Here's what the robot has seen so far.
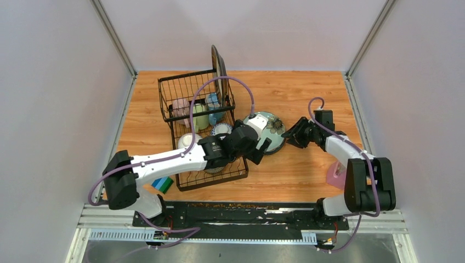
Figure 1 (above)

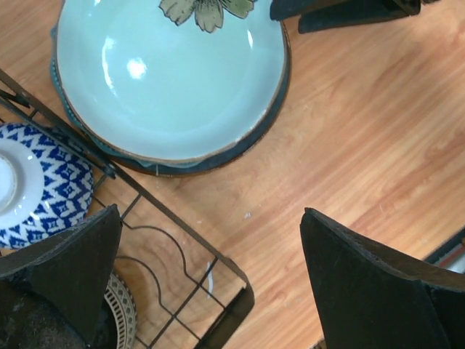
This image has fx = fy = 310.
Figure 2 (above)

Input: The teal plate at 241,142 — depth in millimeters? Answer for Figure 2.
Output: The camera is 275 millimetres from the teal plate at 241,142.
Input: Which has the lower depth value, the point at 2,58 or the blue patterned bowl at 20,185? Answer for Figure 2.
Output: The closer one is the blue patterned bowl at 20,185.
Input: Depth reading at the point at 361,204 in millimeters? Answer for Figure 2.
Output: 314 millimetres or so.
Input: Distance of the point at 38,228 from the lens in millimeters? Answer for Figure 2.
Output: 235 millimetres from the camera.
